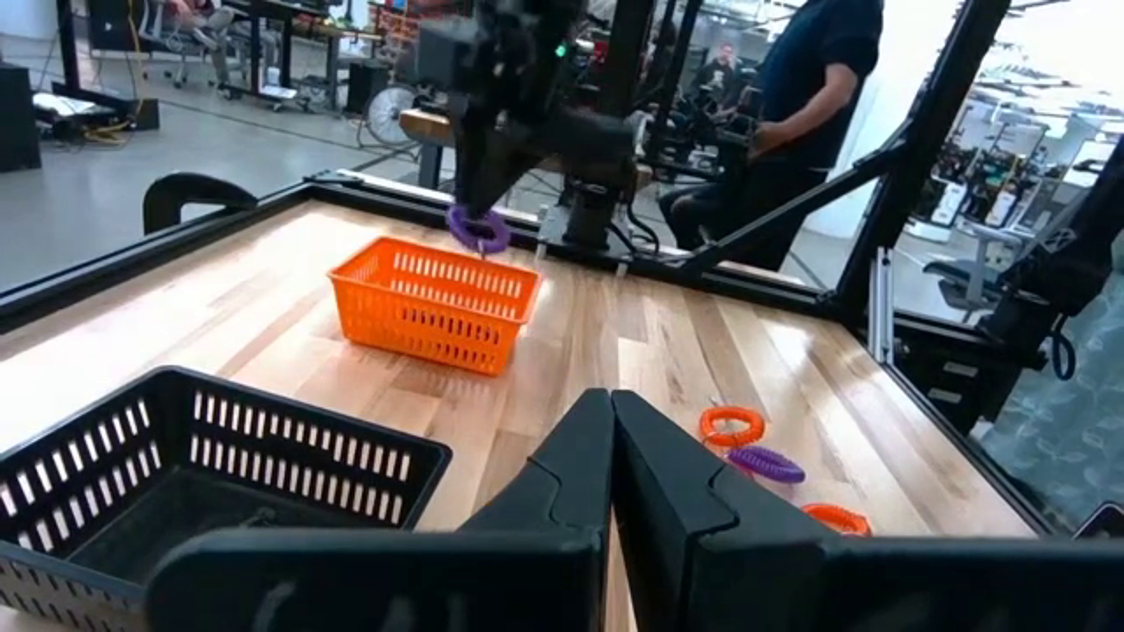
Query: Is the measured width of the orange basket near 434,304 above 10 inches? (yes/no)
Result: No
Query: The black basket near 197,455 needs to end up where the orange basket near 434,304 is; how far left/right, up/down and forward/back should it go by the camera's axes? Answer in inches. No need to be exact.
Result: 4 inches right, 3 inches up, 5 inches forward
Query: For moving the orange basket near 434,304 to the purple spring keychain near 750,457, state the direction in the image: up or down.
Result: Down
